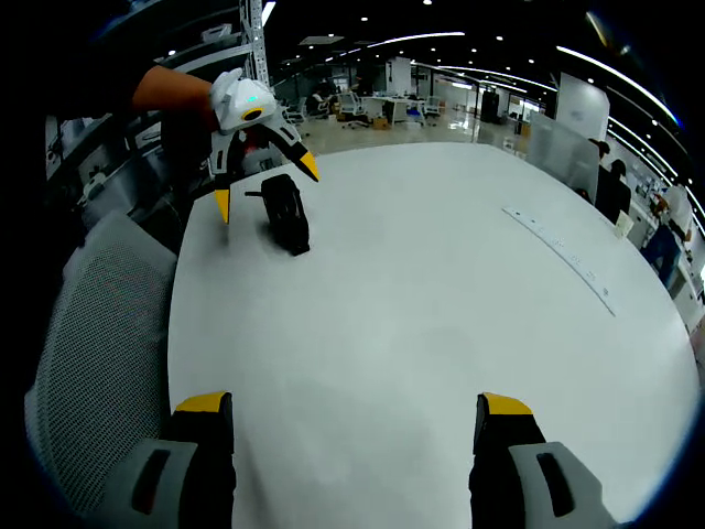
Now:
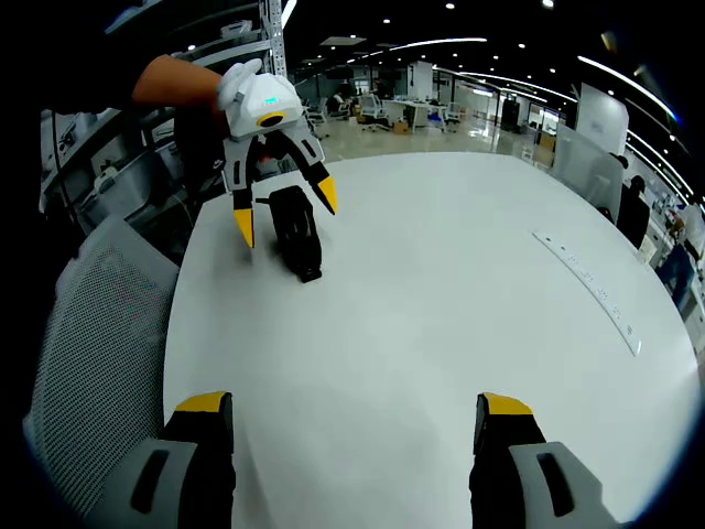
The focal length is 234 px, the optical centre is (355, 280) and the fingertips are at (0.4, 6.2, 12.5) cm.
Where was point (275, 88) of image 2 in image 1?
[256, 90]
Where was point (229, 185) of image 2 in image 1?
[213, 171]
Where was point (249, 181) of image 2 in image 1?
[230, 169]
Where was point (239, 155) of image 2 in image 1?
[222, 146]
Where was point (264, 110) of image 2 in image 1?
[247, 107]
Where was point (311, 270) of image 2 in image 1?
[300, 246]
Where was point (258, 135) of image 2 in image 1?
[239, 130]
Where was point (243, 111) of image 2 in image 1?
[231, 109]
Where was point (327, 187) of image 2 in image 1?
[308, 160]
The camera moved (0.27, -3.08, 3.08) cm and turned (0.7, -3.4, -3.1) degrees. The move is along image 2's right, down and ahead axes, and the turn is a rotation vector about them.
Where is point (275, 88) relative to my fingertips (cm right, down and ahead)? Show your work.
Match in image 1: (256, 90)
Lens distortion: too large to triangulate
Depth ≈ 15.8 cm
Right of the camera ≈ -7.7 cm
Down from the camera ≈ -18.4 cm
Offset = (right, down, depth) − fingertips = (-7.7, -18.4, 15.8) − (0.4, 6.2, 12.5) = (-8.1, -24.6, 3.3) cm
Between the fingers? no
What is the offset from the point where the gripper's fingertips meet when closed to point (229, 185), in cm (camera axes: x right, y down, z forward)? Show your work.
Match in image 1: (213, 171)
Lens distortion: too large to triangulate
Depth ≈ 21.7 cm
Right of the camera ≈ -14.0 cm
Down from the camera ≈ -10.5 cm
Offset = (right, down, depth) − fingertips = (-14.0, -10.5, 21.7) − (0.4, 6.2, 12.5) = (-14.4, -16.7, 9.2) cm
Between the fingers? no
